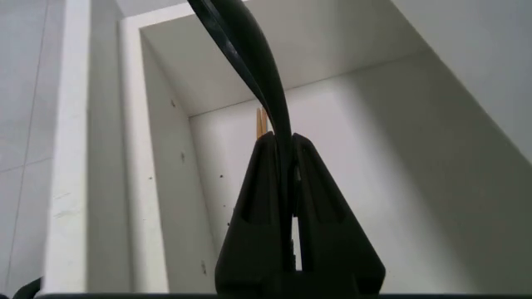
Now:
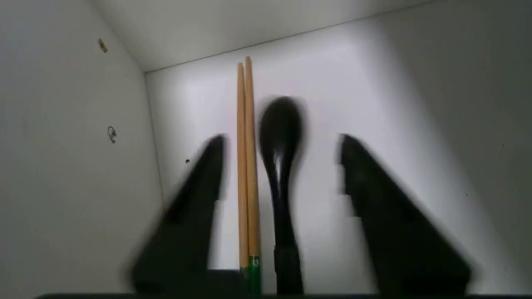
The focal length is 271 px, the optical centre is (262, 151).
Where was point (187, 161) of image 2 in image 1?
[221, 176]
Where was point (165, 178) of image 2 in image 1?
[207, 189]
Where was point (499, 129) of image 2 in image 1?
[437, 148]
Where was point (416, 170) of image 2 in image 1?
[381, 178]
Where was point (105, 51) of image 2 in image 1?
[174, 106]
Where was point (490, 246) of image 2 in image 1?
[433, 227]
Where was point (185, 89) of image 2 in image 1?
[218, 127]
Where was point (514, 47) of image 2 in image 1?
[447, 92]
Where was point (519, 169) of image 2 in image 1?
[451, 175]
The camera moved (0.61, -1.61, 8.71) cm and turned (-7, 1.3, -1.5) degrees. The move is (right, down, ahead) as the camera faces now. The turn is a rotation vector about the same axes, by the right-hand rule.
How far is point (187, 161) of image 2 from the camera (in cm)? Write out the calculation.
Match in image 1: (221, 176)
Lens distortion: small
With the camera's turn undone = (221, 176) rotated by (7, -1.3, 1.5) degrees = (215, 142)
Parallax in x = 215 - 187 = 28 px
Pixels from centre = 215 - 262 = -47 px
Depth = (focal length * move right - pixels from centre * move ahead) / parallax = (271 * 0.61 - (-47) * 8.71) / 28 = (165.31 - (-409.37)) / 28 = 574.68 / 28 = 20.5 cm
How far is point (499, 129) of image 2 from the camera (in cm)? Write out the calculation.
Match in image 1: (437, 148)
Lens distortion: small
With the camera's turn undone = (437, 148) rotated by (7, -1.3, 1.5) degrees = (430, 119)
Parallax in x = 430 - 499 = -69 px
Pixels from centre = 430 - 262 = 168 px
Depth = (focal length * move right - pixels from centre * move ahead) / parallax = (271 * 0.61 - 168 * 8.71) / (-69) = (165.31 - 1463.28) / (-69) = -1297.97 / (-69) = 18.8 cm
